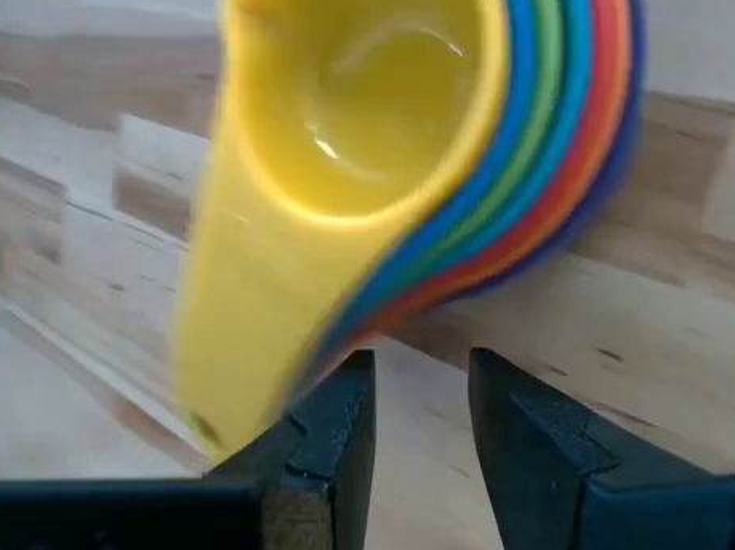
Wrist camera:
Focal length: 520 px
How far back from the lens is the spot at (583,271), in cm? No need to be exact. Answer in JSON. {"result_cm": 14}
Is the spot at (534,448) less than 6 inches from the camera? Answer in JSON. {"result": true}
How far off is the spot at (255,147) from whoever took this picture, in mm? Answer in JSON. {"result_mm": 99}
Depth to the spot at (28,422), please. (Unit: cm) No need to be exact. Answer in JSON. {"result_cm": 31}
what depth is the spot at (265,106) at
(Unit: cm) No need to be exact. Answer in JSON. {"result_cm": 10}
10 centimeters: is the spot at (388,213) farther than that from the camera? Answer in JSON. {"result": false}
